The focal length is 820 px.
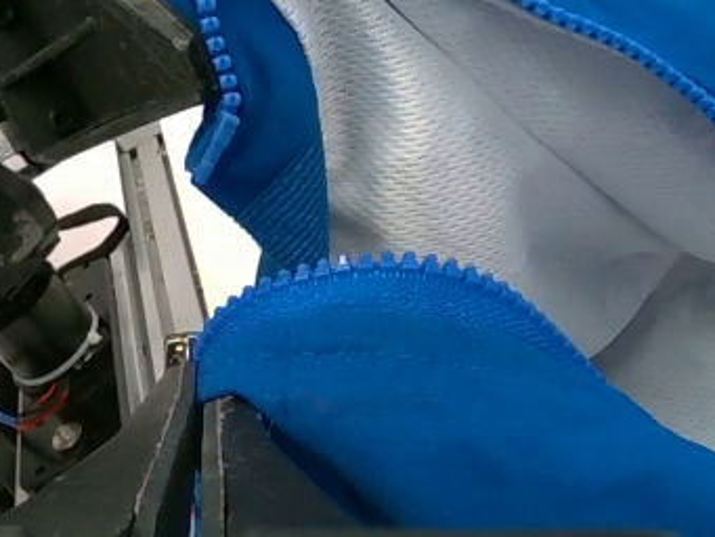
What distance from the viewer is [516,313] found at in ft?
0.46

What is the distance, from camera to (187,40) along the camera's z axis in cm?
15.4

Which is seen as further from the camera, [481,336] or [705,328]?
[705,328]

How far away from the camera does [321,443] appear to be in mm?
123

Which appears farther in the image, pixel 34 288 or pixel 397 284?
pixel 34 288

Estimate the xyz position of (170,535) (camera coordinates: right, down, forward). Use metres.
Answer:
(-0.019, 0.028, 0.083)

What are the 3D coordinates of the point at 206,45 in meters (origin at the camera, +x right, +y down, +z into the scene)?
(-0.029, -0.042, 0.155)

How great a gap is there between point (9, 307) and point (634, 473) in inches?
15.17

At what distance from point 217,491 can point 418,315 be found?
5.3 cm

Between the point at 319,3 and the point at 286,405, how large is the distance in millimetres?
92

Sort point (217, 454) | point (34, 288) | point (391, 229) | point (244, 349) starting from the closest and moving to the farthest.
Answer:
point (217, 454)
point (244, 349)
point (391, 229)
point (34, 288)

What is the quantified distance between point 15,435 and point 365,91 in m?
0.39

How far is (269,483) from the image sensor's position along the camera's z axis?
9.1 centimetres

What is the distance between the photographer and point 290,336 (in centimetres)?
12.8

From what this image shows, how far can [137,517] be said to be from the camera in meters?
0.08

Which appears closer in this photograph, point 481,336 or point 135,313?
point 481,336

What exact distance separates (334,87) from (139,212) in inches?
18.63

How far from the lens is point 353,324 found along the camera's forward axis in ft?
0.43

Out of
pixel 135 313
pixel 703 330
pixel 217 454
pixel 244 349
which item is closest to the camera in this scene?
pixel 217 454

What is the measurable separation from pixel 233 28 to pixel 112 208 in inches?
17.80

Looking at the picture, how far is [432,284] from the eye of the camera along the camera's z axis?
13.5 cm

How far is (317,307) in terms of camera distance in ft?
0.42

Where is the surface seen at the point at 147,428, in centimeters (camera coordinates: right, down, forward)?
(-2.9, 2.2, 10.9)
